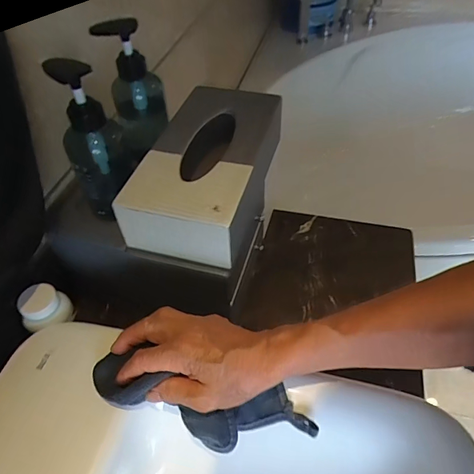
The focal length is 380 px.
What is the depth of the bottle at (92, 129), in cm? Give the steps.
Opposite edges: (64, 58), (114, 218)
Actual span ~ 17.6 cm
Span in the image = sqrt((114 - 64)**2 + (218 - 58)**2) = 168 px
Distance from the camera = focal length * actual span / span in the image = 380 * 17.6 / 168 = 39.8 cm
